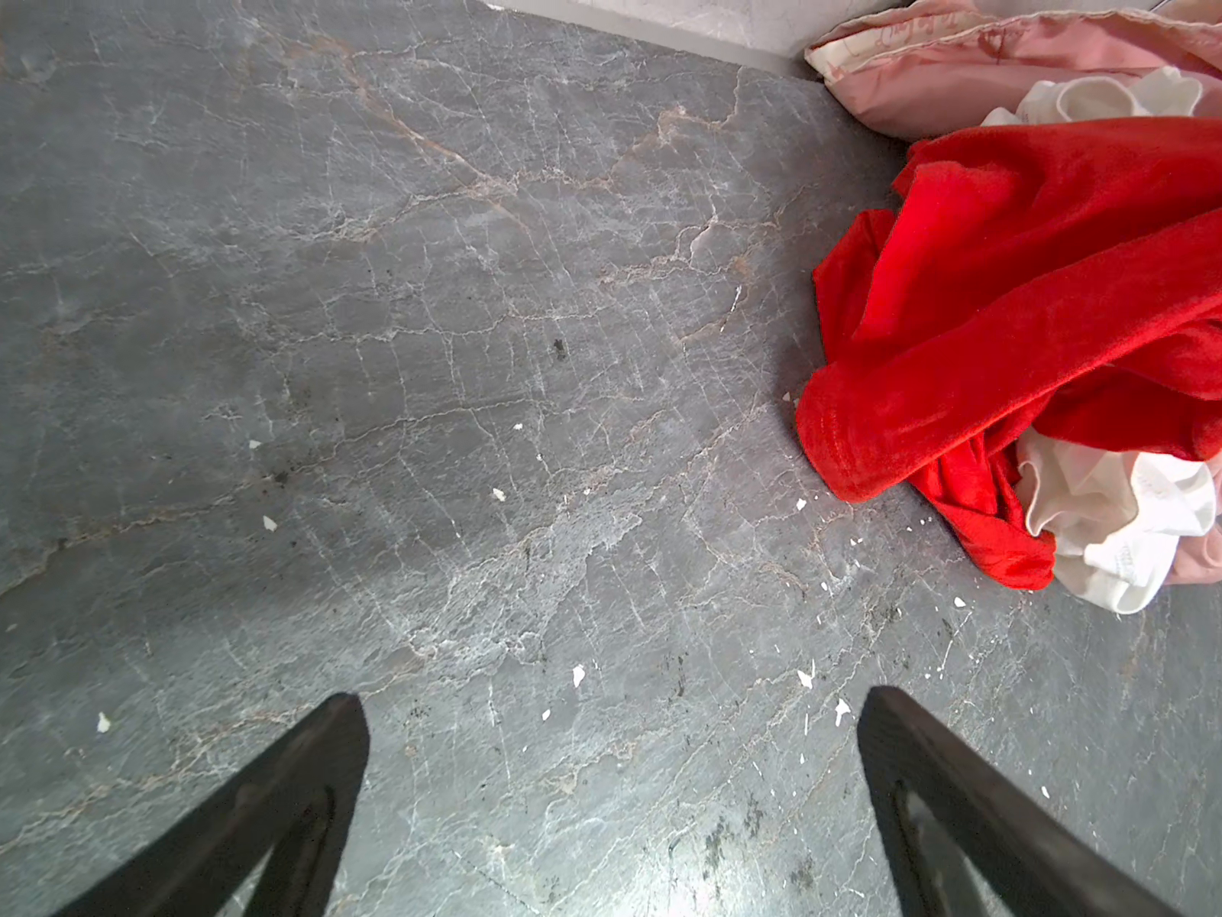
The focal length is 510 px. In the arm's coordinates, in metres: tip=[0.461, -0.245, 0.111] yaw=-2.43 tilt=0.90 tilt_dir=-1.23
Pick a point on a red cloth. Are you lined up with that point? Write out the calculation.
Red cloth: at (1093, 288)
Where the gripper would land if it went straight down: (496, 691)
Error right in the image ~ 0.186 m
Error up in the image ~ 0.128 m
Image right, in the arm's axes = (cos(yaw), sin(yaw)) = (cos(-2.43), sin(-2.43)) = (-0.757, -0.653)
Image up, in the arm's axes = (-sin(yaw), cos(yaw)) = (0.653, -0.757)
Move = error right * image right + error up * image up = 0.186 * (-0.757, -0.653) + 0.128 * (0.653, -0.757) = (-0.057, -0.218) m
Target = tip + move = (0.461, -0.245) + (-0.057, -0.218) = (0.404, -0.463) m
Distance to move = sqrt((-0.057)**2 + (-0.218)**2) = 0.225 m
Lined up (within 0.02 m)? 0.225 >= 0.02, so no
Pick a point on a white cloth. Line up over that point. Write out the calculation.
White cloth: at (1164, 93)
Where the gripper would land if it went straight down: (496, 691)
Error right in the image ~ 0.290 m
Error up in the image ~ 0.257 m
Image right, in the arm's axes = (cos(yaw), sin(yaw)) = (cos(-2.43), sin(-2.43)) = (-0.757, -0.653)
Image up, in the arm's axes = (-sin(yaw), cos(yaw)) = (0.653, -0.757)
Move = error right * image right + error up * image up = 0.290 * (-0.757, -0.653) + 0.257 * (0.653, -0.757) = (-0.052, -0.384) m
Target = tip + move = (0.461, -0.245) + (-0.052, -0.384) = (0.409, -0.629) m
Distance to move = sqrt((-0.052)**2 + (-0.384)**2) = 0.388 m
Lined up already (within 0.02 m)? 0.388 >= 0.02, so no
